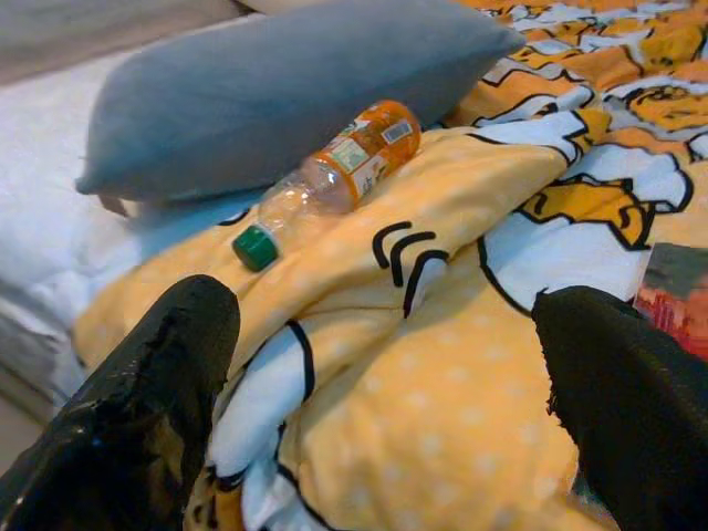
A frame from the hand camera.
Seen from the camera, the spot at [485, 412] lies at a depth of 10.3 inches.
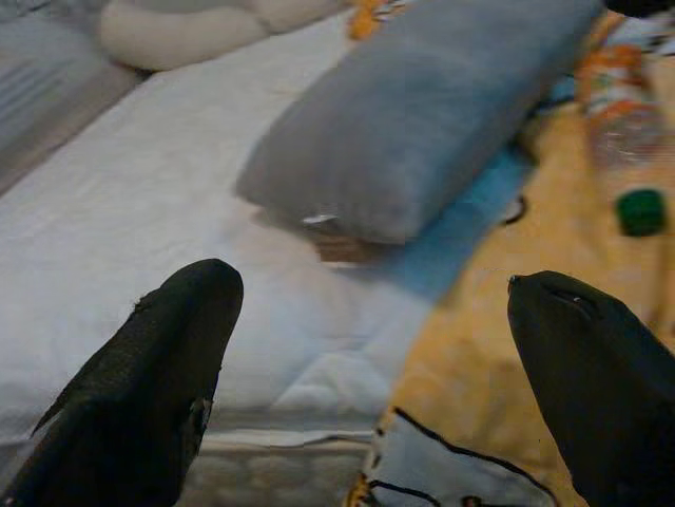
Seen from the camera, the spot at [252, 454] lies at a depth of 17.0 inches.
